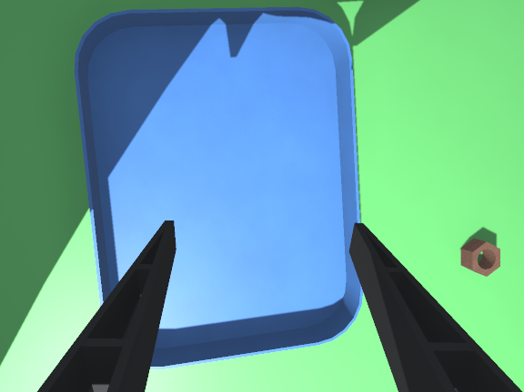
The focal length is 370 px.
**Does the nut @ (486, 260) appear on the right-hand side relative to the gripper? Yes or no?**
Yes.

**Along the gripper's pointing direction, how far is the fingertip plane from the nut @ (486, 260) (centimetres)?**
12.8 cm.

